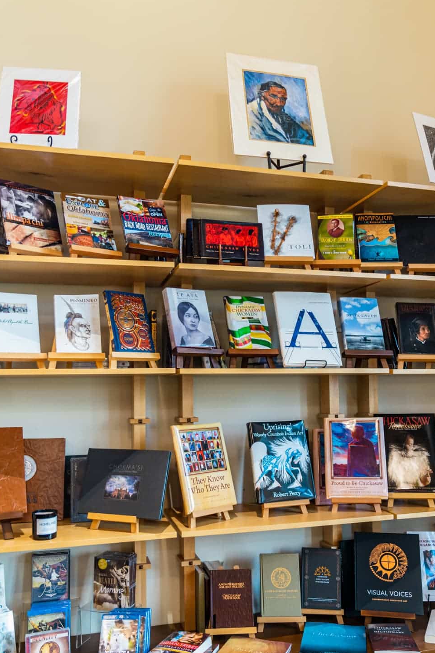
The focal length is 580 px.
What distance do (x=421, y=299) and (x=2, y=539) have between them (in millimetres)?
2119

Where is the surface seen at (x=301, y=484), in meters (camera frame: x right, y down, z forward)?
(0.34, 0.64, 2.30)

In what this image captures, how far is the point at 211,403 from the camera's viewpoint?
8.08ft

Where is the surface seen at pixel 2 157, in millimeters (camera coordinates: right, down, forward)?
(-757, -594, 2106)

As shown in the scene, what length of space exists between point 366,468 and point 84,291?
1.36m

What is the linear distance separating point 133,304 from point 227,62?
1061mm

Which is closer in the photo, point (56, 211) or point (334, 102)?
point (56, 211)

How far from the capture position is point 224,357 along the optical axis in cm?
241

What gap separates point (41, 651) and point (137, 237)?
4.81ft

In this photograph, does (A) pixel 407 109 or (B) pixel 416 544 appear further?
(A) pixel 407 109

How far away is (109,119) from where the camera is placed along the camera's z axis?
2511mm

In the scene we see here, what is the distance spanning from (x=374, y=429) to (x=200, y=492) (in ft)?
2.60

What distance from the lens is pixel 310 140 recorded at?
245cm

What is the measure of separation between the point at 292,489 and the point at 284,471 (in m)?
0.08

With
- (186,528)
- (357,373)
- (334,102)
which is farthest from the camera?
(334,102)

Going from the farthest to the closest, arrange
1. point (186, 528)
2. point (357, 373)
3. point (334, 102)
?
point (334, 102) > point (357, 373) > point (186, 528)

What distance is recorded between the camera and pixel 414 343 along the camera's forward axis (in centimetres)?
249

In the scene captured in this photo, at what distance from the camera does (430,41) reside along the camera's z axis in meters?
3.02

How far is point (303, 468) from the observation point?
7.66 ft

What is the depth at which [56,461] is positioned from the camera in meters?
2.17

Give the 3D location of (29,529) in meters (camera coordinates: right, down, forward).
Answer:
(-0.67, 0.73, 2.06)

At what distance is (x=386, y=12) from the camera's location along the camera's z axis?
2971mm

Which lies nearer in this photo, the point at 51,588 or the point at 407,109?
the point at 51,588
